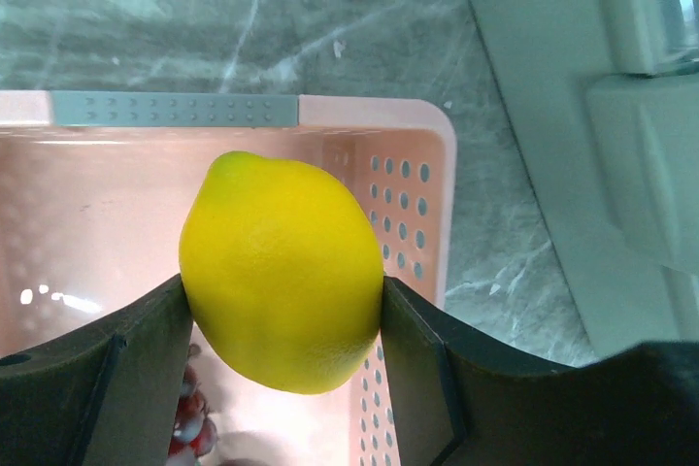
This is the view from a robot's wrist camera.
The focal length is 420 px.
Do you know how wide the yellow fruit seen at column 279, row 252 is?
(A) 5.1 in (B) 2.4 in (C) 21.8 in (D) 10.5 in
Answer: B
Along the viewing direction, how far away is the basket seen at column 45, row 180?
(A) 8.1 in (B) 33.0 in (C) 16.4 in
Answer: A
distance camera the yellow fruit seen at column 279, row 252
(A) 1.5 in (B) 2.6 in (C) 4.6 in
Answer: C
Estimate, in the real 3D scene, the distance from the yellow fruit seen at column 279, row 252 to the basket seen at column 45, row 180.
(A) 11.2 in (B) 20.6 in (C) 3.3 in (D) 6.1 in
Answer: D
